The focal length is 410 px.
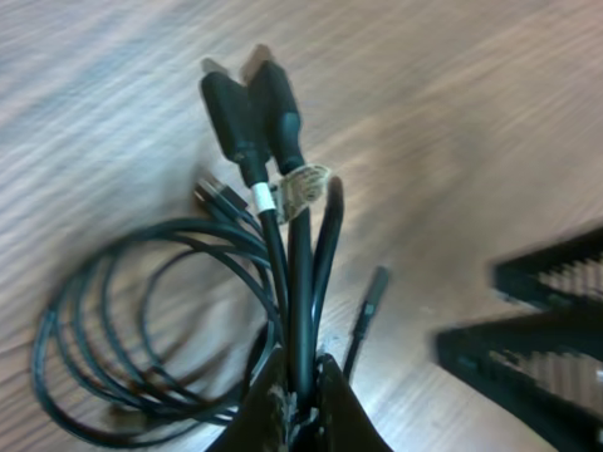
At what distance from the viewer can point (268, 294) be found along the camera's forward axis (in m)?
0.250

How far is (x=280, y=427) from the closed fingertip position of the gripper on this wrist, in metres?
0.033

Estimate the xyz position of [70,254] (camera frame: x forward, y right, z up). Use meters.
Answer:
(0.216, -0.121, -0.015)

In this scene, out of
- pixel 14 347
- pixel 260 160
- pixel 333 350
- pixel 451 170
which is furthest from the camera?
pixel 451 170

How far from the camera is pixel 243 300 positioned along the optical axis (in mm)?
249

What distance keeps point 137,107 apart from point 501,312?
299 millimetres

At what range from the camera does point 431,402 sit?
11.82 inches

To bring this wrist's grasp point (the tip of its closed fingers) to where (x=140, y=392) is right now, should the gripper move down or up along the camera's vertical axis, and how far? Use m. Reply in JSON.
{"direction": "down", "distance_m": 0.060}

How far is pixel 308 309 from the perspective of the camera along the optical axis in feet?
0.287

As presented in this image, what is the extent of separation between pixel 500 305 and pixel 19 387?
12.73 inches

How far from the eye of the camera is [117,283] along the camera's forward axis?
0.735 ft

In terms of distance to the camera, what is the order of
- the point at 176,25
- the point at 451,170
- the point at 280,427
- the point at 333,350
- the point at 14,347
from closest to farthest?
the point at 280,427, the point at 14,347, the point at 176,25, the point at 333,350, the point at 451,170

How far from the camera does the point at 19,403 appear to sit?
0.210 m

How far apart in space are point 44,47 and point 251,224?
14.0 cm

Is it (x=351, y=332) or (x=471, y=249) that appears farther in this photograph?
(x=471, y=249)

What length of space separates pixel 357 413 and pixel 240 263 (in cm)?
18.8

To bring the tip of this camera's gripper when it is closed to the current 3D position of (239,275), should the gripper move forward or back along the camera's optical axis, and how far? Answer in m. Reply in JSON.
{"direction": "forward", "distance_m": 0.149}

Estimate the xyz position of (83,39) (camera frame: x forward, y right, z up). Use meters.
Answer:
(0.215, -0.115, 0.098)

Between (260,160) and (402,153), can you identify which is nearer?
(260,160)

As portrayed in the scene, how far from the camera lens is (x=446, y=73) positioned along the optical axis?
0.295 m

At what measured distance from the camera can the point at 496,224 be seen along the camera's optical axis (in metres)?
0.317

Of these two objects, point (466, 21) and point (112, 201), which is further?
point (466, 21)

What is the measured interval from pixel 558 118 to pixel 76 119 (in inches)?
14.06

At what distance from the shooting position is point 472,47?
0.995 ft

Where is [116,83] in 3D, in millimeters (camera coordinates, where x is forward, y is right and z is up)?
(221, -100, 77)

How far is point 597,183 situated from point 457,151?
15.8cm

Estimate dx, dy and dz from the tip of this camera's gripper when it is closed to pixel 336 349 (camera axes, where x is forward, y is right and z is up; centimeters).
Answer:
(17.6, 2.2, -4.9)
